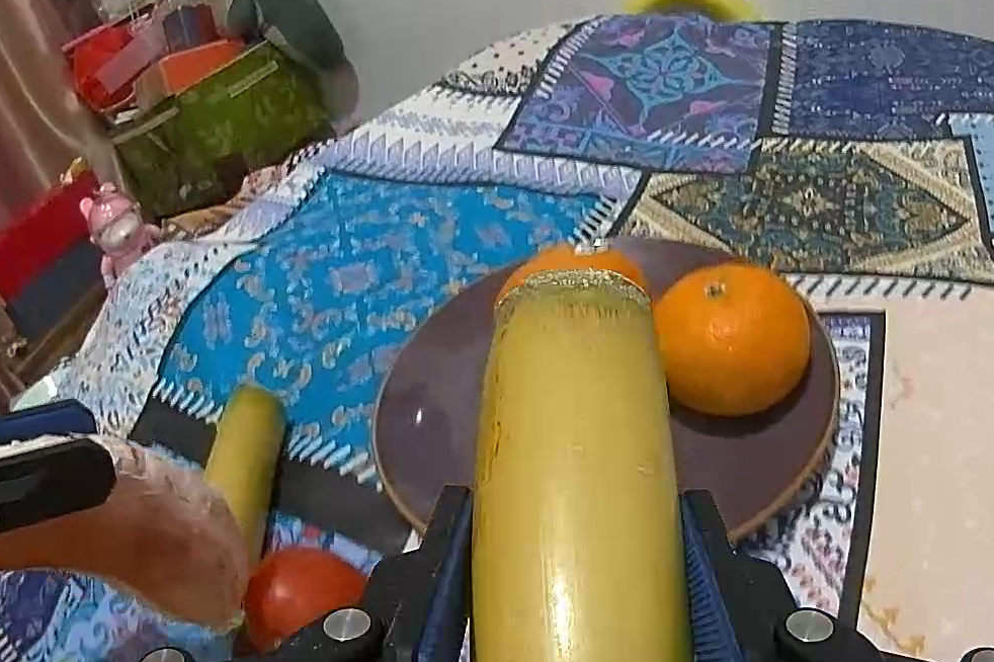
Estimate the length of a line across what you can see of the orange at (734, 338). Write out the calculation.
True span ≈ 5.9 cm
Edge pixels: (719, 265), (751, 413)
Apparent span = √((751 − 719)² + (413 − 265)²) = 151 px
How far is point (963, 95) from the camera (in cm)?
39.8
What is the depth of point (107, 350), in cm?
35.3
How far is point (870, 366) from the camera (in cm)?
25.5
